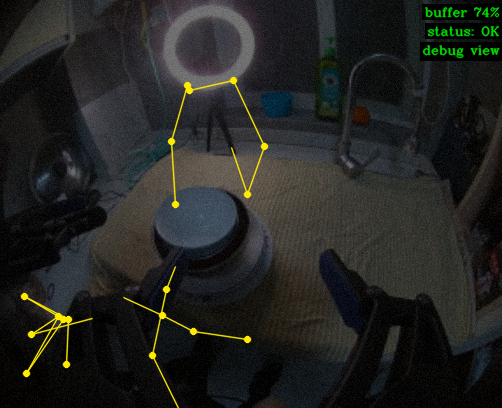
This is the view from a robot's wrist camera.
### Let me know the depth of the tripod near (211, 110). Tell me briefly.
Close to 54.5 cm.

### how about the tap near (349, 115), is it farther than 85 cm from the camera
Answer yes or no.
no

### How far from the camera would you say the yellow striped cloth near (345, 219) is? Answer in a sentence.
I'd say 35.3 cm.

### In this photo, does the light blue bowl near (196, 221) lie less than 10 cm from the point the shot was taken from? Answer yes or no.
no

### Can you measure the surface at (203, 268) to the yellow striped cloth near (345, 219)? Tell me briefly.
Around 28.1 cm.

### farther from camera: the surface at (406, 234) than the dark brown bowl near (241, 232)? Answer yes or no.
yes

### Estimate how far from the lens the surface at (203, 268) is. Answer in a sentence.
The camera is 21.4 cm from the surface at (203, 268).

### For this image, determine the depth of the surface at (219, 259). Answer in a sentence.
That's 21.9 cm.

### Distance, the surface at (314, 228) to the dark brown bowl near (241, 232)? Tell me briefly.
Just about 17.1 cm.

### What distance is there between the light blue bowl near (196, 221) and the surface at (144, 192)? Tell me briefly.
About 33.3 cm, straight-line.

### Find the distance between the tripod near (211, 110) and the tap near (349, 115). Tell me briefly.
39.1 cm or so.

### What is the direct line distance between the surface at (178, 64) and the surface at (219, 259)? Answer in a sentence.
It's about 53.1 cm.

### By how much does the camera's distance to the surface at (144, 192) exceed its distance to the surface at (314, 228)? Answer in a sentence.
The surface at (144, 192) is 13.4 cm farther back.

